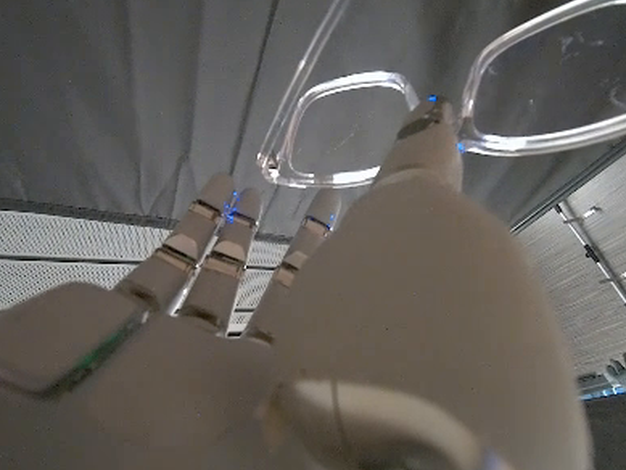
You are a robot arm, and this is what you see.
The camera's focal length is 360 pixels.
**How far apart, point to point, are the point at (5, 132) and the point at (324, 2)? Give it in centimeters. Reply in plain English.**
Measured in 3D, the distance from the point at (5, 132) to the point at (324, 2) is 51 cm.

**Can you tell how far the point at (258, 86) is from the camera? Give it in centimeters. Reply in plain English.**
The z-distance from the camera to the point at (258, 86) is 54 cm.

**Distance of the point at (13, 293) from the lens? Give it in centimeters. Reply in plain English.**
From the lens, the point at (13, 293) is about 116 cm away.

**Along the viewing direction, how far away is the point at (324, 2)? Give it in centimeters. Reply in plain English.**
Looking through the camera, the point at (324, 2) is about 47 cm away.

**How do the point at (65, 248) and the point at (232, 82) compare, which is closer to the camera? Reply in plain English.**
Checking the point at (65, 248) against the point at (232, 82), the one with less depth is the point at (232, 82).

